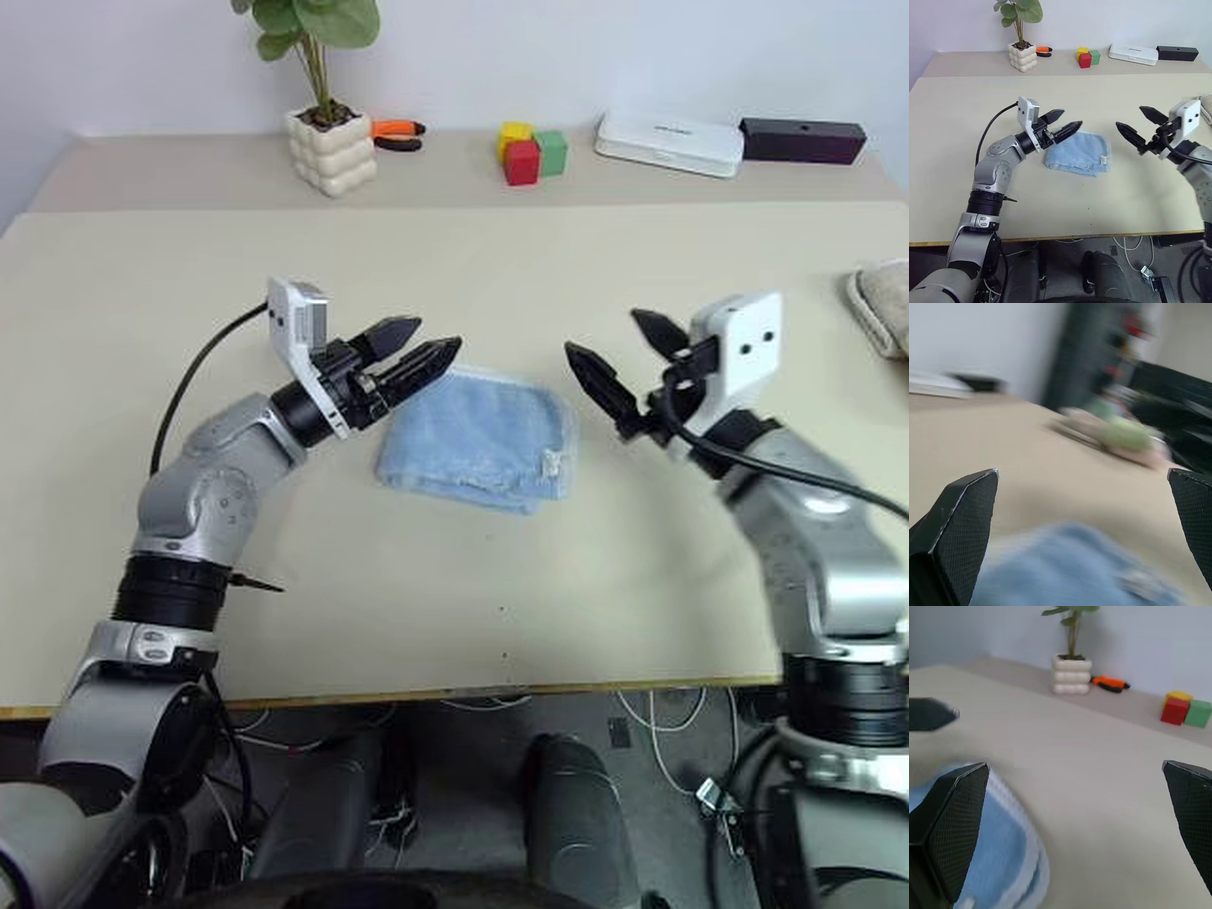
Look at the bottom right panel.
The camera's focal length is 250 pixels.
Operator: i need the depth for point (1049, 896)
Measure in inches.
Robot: 7.2 inches
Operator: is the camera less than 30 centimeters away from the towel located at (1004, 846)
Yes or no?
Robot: Yes
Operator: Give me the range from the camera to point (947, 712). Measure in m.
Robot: 0.199 meters
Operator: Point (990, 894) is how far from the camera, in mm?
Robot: 178 millimeters
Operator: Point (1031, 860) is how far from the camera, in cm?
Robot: 20.6 centimeters
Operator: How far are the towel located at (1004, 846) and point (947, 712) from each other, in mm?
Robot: 122 millimeters
